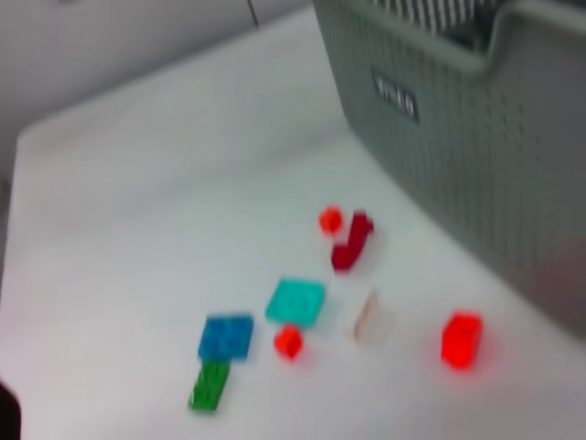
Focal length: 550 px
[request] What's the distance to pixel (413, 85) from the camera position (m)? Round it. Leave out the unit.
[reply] 0.30
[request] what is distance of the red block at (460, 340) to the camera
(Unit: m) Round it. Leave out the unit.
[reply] 0.31
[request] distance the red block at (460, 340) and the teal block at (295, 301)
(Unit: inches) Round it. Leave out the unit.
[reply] 4
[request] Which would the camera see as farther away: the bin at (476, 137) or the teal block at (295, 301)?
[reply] teal block
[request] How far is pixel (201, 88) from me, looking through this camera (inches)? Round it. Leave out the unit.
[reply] 25
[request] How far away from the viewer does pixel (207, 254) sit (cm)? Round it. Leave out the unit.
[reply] 44
